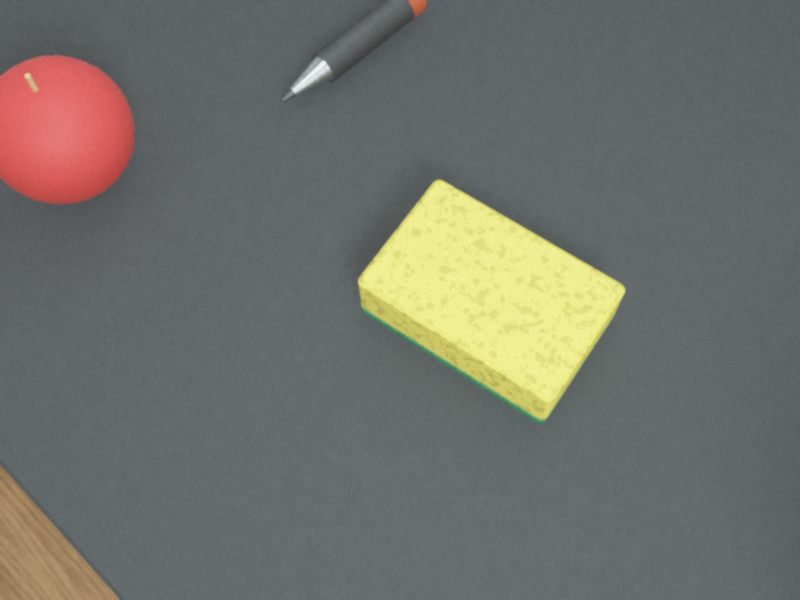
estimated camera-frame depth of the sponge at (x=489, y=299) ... 0.438 m
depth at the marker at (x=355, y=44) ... 0.519 m
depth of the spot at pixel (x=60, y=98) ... 0.450 m
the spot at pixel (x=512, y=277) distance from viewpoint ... 0.442 m
